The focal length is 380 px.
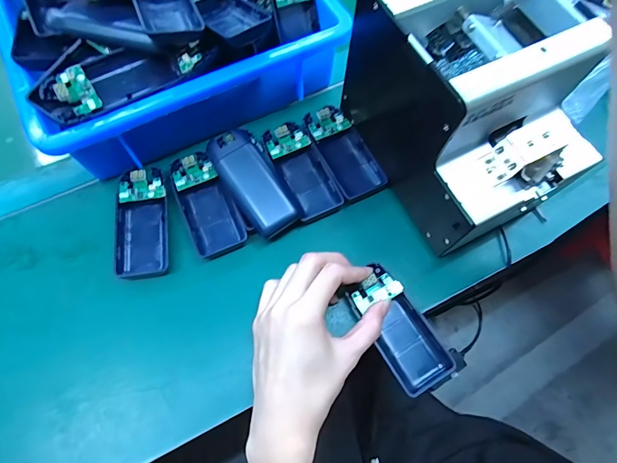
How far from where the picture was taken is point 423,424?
407mm

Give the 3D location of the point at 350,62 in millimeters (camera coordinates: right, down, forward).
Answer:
(37, -148, 329)

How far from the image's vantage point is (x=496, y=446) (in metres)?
0.393

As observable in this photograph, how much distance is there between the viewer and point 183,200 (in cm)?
34.5

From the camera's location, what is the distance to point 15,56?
0.310m

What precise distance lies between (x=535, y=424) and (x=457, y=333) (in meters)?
0.279

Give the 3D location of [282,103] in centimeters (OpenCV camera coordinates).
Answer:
(-2.7, -13.4, 39.2)

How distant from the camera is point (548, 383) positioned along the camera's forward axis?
0.979m

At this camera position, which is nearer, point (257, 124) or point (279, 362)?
point (279, 362)

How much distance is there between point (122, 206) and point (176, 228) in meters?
0.054

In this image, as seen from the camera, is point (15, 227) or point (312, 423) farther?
point (15, 227)

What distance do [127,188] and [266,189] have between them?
5.02 inches

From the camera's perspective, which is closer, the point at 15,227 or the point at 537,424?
the point at 15,227

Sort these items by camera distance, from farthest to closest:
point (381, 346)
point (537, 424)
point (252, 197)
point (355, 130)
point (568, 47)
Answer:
point (537, 424) → point (355, 130) → point (252, 197) → point (381, 346) → point (568, 47)

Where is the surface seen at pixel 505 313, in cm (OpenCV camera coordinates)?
(56.5, 23.5, 107.8)

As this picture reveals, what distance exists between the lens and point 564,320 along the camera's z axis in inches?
40.66

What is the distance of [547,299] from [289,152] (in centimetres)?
100.4

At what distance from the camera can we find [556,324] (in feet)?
3.435

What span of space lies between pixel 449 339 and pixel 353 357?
893 millimetres

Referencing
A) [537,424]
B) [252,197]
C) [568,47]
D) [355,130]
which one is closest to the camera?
[568,47]

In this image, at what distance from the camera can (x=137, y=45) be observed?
308 mm

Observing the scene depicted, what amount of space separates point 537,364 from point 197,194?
1024 mm

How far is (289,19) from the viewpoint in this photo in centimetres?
36.2
